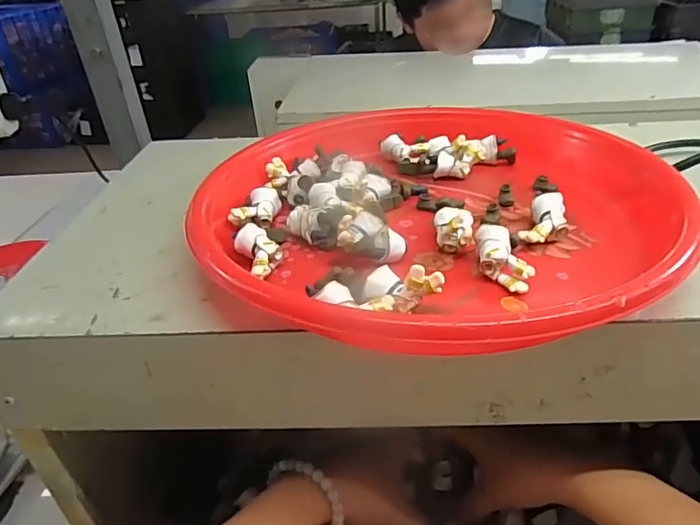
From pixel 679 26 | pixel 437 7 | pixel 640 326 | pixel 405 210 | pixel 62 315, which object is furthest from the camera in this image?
pixel 679 26

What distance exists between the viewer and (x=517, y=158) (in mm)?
409

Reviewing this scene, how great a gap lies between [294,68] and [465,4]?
0.44 meters

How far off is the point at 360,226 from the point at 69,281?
6.91 inches

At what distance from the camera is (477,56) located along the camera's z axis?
3.644ft

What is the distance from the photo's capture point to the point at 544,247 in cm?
30.1

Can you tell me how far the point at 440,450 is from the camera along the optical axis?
43.5 centimetres

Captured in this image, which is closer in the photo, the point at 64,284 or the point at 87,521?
the point at 64,284

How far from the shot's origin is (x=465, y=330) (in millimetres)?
198

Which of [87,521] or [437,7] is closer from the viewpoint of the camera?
[87,521]

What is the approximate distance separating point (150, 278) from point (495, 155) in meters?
0.27

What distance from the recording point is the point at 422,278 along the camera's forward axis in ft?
0.80

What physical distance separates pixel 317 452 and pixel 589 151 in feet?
1.07

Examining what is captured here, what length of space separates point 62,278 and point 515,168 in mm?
330

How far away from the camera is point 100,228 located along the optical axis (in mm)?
365

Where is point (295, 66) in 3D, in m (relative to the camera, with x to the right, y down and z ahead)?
(-0.086, -0.313, 0.819)

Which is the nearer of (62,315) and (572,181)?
(62,315)

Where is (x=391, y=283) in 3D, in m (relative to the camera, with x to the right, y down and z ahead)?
(0.021, 0.010, 0.256)

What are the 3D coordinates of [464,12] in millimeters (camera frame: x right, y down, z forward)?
(233, -508, 1037)

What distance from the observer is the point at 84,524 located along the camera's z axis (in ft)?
1.20

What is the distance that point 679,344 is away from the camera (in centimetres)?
25.5

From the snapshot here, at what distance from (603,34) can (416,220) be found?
2263mm

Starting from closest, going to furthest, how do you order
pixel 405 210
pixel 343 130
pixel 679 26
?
pixel 405 210 < pixel 343 130 < pixel 679 26
